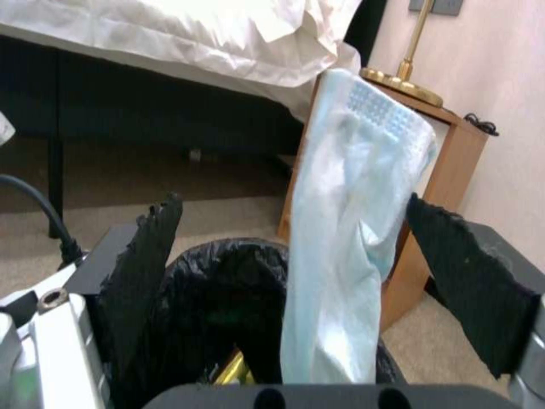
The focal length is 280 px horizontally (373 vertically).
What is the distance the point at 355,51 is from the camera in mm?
1059

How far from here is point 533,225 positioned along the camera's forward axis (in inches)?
30.29

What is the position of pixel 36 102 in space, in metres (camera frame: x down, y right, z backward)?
(-0.147, -0.452, -0.525)

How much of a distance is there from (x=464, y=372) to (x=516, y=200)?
1.309 ft

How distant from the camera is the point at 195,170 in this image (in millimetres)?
1161

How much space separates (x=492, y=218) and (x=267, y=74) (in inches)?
29.62

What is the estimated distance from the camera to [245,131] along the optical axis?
0.863 meters

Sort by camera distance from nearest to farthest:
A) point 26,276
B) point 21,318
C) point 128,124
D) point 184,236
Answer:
point 21,318 → point 26,276 → point 128,124 → point 184,236

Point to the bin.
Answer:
(227,284)

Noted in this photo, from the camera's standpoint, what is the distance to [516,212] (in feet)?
2.602

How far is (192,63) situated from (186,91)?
4.15 inches

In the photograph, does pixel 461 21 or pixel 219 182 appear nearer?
pixel 461 21

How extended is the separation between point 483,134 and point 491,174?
167mm

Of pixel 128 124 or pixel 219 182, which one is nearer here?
pixel 128 124

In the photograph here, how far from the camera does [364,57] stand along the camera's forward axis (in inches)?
43.86

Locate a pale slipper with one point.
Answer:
[352,228]

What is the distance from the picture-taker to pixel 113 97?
600 mm

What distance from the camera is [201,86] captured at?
0.718 meters

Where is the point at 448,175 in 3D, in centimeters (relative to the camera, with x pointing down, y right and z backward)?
(-5.2, 40.8, -64.0)
